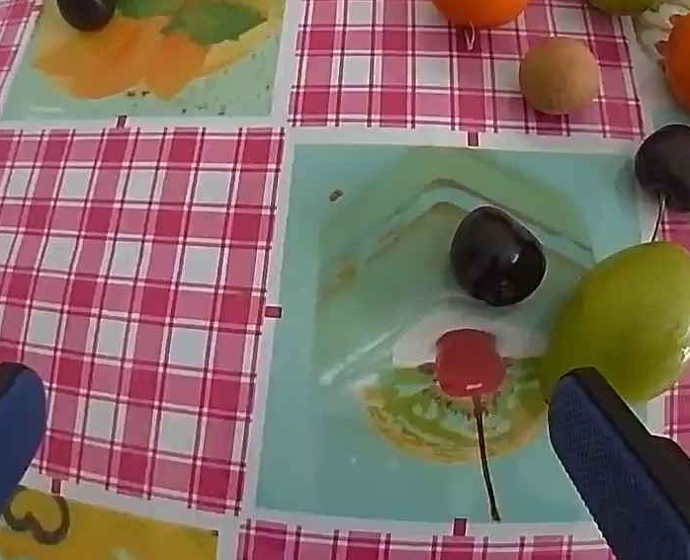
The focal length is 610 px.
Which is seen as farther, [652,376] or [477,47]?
[477,47]

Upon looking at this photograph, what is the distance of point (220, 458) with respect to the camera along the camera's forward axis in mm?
171

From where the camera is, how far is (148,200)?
0.195 m

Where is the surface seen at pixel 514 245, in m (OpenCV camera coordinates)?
(0.046, -0.009, 0.162)

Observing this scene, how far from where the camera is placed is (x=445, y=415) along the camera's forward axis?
0.559 ft

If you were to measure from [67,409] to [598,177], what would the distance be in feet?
0.613

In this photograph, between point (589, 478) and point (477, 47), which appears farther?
point (477, 47)

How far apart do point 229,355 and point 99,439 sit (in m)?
0.051

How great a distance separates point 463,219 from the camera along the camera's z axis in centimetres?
18.4

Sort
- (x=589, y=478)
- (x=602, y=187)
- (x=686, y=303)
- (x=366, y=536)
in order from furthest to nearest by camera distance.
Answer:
(x=602, y=187)
(x=366, y=536)
(x=686, y=303)
(x=589, y=478)

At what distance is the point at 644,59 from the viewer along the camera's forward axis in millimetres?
193

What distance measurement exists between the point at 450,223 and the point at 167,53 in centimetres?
12.2

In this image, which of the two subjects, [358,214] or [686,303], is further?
[358,214]

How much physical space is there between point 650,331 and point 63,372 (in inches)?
6.84

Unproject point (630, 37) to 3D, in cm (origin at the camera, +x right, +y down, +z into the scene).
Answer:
(10.9, -8.6, 19.6)

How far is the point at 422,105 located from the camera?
0.195 meters

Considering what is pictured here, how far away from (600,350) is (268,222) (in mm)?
106

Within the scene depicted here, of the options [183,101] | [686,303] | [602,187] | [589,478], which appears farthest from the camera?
[183,101]

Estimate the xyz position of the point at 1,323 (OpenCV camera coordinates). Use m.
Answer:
(-0.118, 0.019, 0.187)

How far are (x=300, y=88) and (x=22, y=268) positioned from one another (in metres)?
0.117

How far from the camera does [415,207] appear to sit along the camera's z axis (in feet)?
0.612

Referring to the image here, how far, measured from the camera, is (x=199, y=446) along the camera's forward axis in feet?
0.568

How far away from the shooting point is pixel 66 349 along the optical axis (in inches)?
7.22
